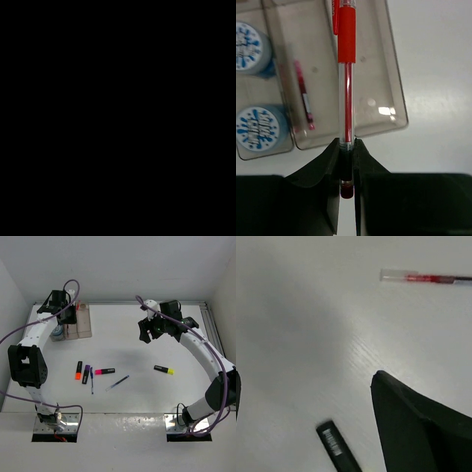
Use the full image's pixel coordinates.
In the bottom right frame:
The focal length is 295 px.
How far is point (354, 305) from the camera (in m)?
0.356
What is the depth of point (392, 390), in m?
0.114
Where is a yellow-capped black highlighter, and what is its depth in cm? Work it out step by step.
Position in the image: (345, 463)
Edge pixels: (335, 468), (354, 458)
Size in pixels = sqrt((354 - 335)^2 + (468 - 458)^2) = 21 px
True size ≈ 2.7 cm
Depth = focal length * true size / size in pixels = 295 * 2.7 / 21 = 37.9 cm
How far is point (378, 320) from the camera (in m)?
0.355
